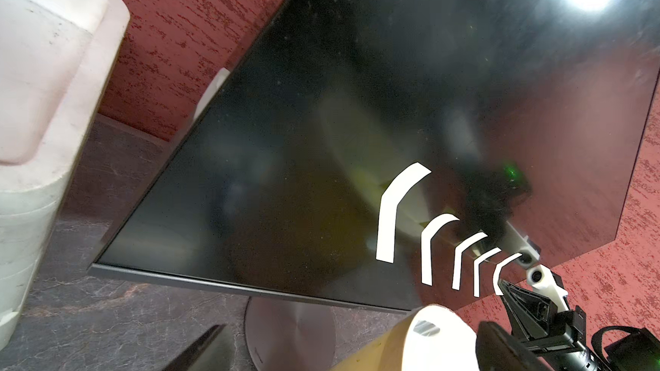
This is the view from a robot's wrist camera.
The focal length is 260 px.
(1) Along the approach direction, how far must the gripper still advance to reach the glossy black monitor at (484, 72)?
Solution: 8.1 cm
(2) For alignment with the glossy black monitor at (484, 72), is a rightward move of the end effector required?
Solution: yes
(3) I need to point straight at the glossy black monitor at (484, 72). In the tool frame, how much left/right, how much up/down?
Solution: right 6.7 cm, up 7.9 cm
